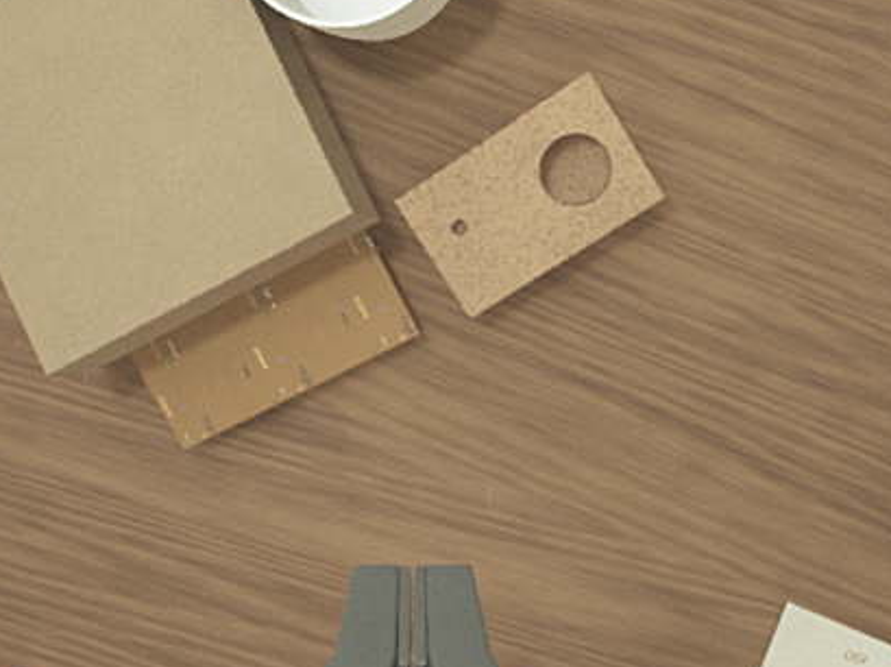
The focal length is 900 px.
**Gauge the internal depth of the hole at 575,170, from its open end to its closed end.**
Approx. 0.6 in.

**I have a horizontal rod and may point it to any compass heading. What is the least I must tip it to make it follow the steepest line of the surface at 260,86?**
Approx. 9°.

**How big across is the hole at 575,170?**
Approx. 1.2 in.

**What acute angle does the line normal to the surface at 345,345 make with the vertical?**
Approx. 0°.

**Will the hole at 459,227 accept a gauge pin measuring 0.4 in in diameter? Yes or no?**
No.

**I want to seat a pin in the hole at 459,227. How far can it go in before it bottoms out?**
Approx. 0.2 in.

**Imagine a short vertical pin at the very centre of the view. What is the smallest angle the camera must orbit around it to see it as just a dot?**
Approx. 13°.

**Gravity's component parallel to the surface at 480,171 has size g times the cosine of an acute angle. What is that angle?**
Approx. 90°.

